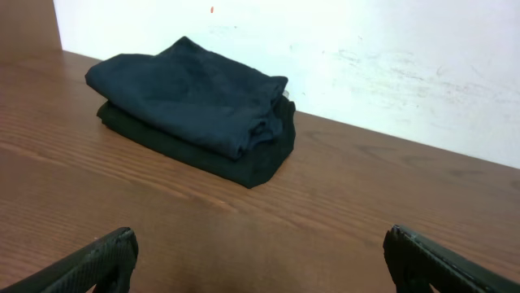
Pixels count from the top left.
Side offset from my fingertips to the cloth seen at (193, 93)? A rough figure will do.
11 cm left

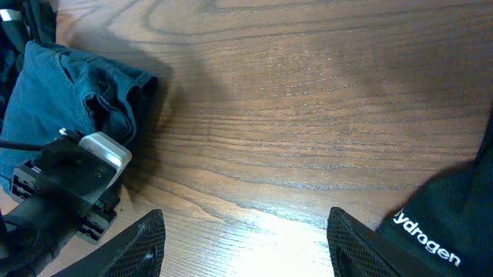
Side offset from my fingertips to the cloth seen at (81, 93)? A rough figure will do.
17 cm left

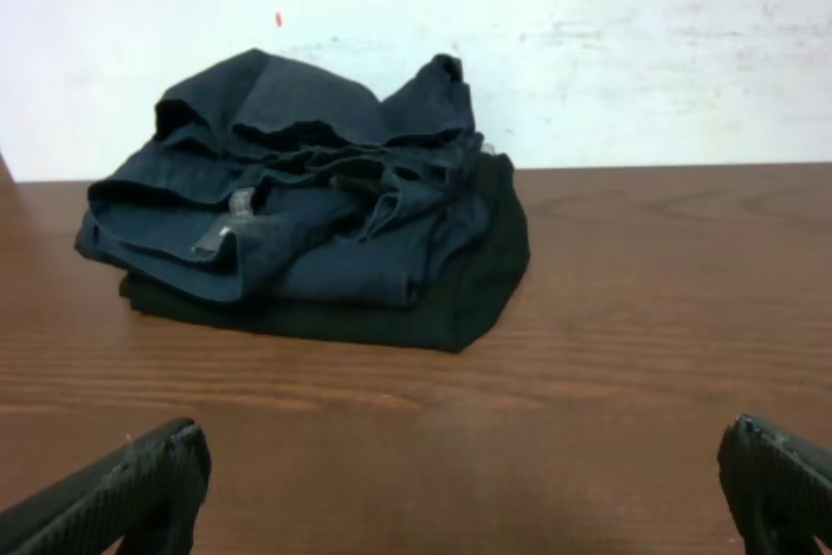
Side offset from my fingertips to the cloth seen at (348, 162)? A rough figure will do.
8 cm left

